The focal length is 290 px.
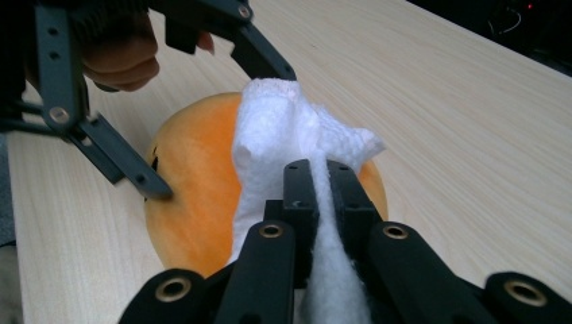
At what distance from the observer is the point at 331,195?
0.306 ft

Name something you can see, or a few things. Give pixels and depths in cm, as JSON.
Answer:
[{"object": "white wipe", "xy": [283, 128], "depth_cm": 11.9}]

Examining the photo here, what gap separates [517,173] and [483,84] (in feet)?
0.488

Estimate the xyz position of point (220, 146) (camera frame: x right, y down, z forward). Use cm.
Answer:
(-3.0, -0.7, 13.7)

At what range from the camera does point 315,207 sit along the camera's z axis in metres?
0.077

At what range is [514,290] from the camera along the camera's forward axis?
0.054 metres

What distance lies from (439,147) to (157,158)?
24.9 cm

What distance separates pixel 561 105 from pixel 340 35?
282 mm

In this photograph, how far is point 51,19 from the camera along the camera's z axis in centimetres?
12.3

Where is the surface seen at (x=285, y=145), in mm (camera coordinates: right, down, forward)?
(0, -7, 116)

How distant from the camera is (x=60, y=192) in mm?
223

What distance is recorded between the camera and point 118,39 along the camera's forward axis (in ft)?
0.526

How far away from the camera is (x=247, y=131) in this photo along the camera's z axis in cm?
11.3

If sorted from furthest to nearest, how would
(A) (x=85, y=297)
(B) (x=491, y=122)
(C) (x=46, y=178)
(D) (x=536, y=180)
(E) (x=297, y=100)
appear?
(B) (x=491, y=122) > (D) (x=536, y=180) > (C) (x=46, y=178) > (A) (x=85, y=297) > (E) (x=297, y=100)

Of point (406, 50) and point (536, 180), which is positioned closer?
point (536, 180)

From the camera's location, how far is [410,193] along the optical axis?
242 millimetres

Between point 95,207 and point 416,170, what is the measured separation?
0.262 metres

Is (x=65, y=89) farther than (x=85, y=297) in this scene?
No
